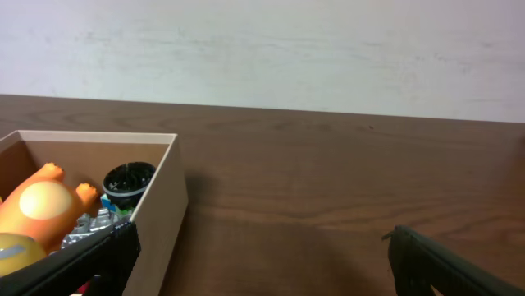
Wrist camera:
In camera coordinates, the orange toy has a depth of 242 millimeters.
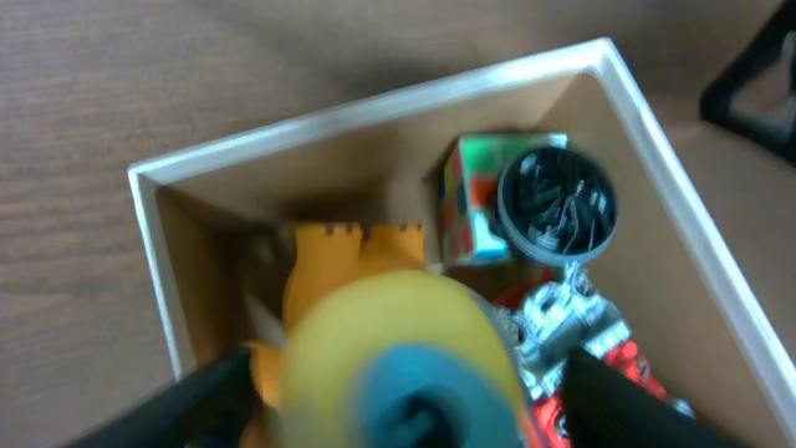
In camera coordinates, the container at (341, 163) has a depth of 177 millimeters.
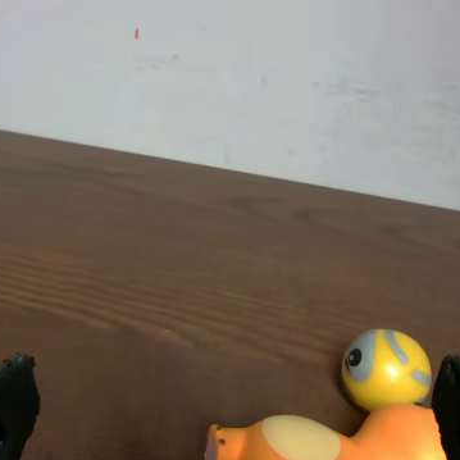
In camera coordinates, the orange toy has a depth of 213 millimeters.
